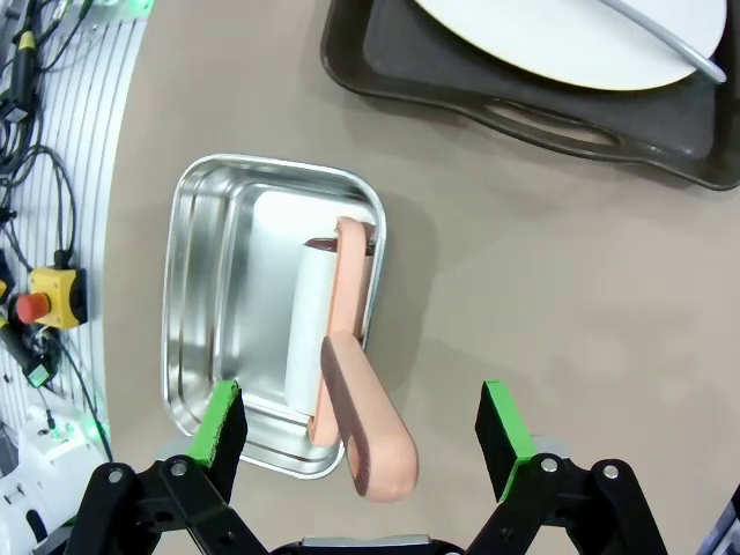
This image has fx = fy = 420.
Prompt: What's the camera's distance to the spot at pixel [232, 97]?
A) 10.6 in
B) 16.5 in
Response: A

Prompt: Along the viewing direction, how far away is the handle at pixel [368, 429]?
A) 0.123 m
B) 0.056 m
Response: A

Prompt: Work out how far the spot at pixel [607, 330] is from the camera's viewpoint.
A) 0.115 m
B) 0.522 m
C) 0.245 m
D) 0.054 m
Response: C

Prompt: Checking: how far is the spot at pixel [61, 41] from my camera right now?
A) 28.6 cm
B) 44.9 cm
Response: B

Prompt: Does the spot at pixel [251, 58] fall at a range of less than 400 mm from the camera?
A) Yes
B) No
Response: A

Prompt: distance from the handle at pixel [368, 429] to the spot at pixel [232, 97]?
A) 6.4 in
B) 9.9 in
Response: B

